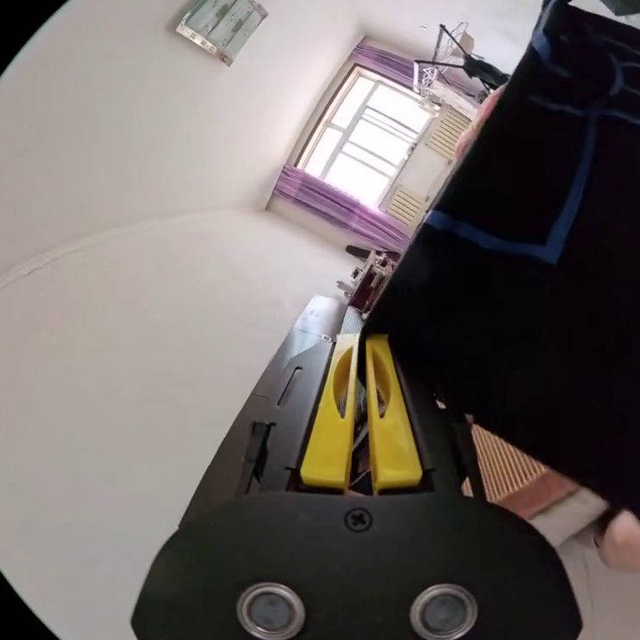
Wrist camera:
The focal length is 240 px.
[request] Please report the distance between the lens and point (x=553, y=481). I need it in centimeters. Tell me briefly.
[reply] Point (x=553, y=481) sits 29.9 cm from the camera.
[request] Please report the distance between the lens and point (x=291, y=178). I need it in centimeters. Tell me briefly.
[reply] Point (x=291, y=178) sits 474.0 cm from the camera.
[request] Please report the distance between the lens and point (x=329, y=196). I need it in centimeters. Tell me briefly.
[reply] Point (x=329, y=196) sits 480.9 cm from the camera.
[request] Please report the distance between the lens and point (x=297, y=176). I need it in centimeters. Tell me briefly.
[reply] Point (x=297, y=176) sits 471.3 cm from the camera.
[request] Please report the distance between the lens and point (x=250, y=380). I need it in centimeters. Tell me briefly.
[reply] Point (x=250, y=380) sits 185.5 cm from the camera.
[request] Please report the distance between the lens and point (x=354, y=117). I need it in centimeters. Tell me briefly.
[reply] Point (x=354, y=117) sits 427.2 cm from the camera.
